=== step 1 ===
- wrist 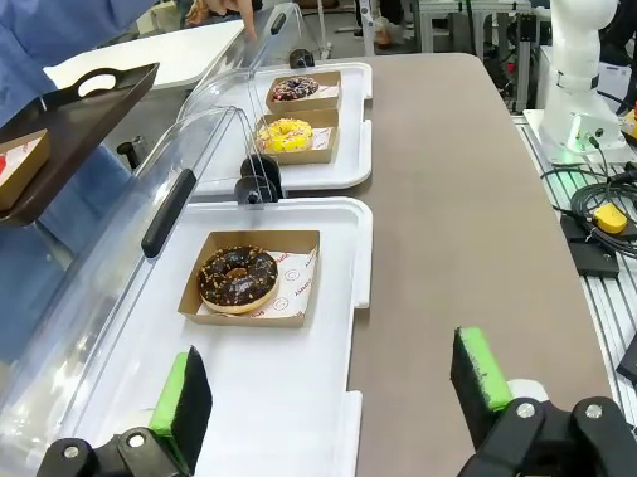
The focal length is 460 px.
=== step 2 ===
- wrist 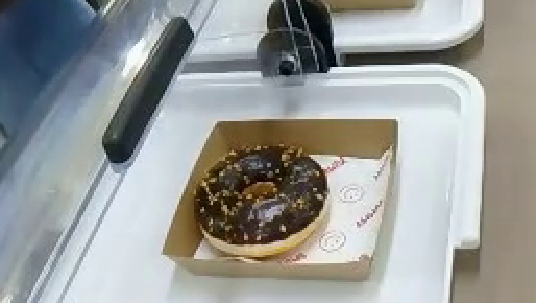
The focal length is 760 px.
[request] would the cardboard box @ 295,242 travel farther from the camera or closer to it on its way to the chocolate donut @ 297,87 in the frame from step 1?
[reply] farther
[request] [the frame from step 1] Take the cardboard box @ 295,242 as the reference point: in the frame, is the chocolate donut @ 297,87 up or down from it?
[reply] up
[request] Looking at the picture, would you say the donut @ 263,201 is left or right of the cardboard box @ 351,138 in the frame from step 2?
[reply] left
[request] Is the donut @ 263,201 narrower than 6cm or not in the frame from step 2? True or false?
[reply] false
